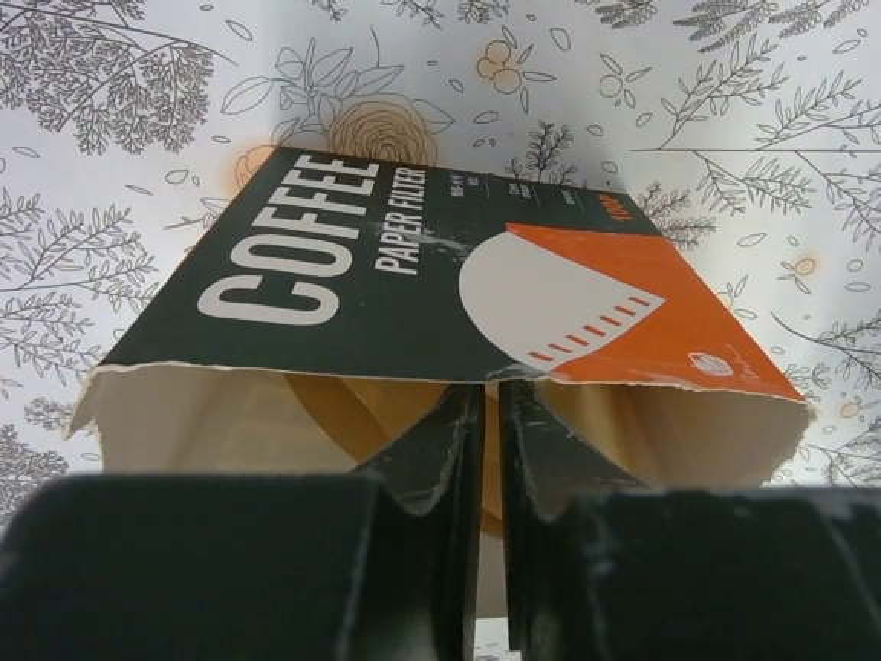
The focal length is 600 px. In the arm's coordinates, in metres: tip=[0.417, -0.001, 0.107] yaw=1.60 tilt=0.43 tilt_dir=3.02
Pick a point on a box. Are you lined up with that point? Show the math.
Box: at (355, 285)
Where the gripper would land: (475, 243)
Gap right in the image ≈ -0.031 m
Gap up in the image ≈ 0.025 m (measured in the arm's xy plane; from this camera angle, the point appears below the landing spot)
Image right, in the arm's axes = (cos(yaw), sin(yaw)) = (cos(1.60), sin(1.60)) = (-0.029, 1.000)
Image up, in the arm's axes = (-sin(yaw), cos(yaw)) = (-1.000, -0.029)
Move = gap right × image right + gap up × image up = -0.031 × (-0.029, 1.000) + 0.025 × (-1.000, -0.029) = (-0.024, -0.032) m
New position = tip + move = (0.417, -0.001) + (-0.024, -0.032) = (0.393, -0.033) m
Length of the move = √((-0.024)² + (-0.032)²) = 0.040 m
Lined up (within 0.02 m)? 0.040 ≥ 0.02, so no
